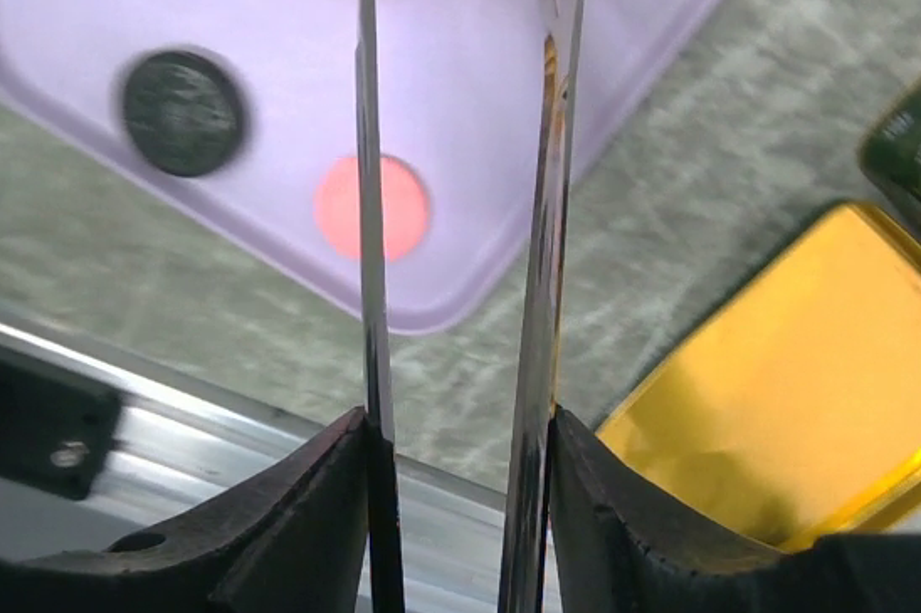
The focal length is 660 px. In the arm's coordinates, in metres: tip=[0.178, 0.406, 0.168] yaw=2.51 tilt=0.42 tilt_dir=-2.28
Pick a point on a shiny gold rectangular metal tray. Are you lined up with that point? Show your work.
Shiny gold rectangular metal tray: pixel (842, 387)
Where the gripper would land: (463, 232)
Offset right in the image ≈ 0.190 m
Offset up in the image ≈ -0.085 m
Image right, in the arm's axes = (cos(yaw), sin(yaw)) = (cos(2.51), sin(2.51)) = (-0.807, 0.590)
Image up, in the arm's axes = (-sin(yaw), cos(yaw)) = (-0.590, -0.807)
Move = offset right × image right + offset up × image up = 0.190 × (-0.807, 0.590) + (-0.085) × (-0.590, -0.807) = (-0.103, 0.181) m
New position = tip + move = (0.178, 0.406) + (-0.103, 0.181) = (0.075, 0.587) m
Distance to move = √((-0.103)² + 0.181²) = 0.208 m
Lined up (within 0.02 m)? 0.208 ≥ 0.02, so no
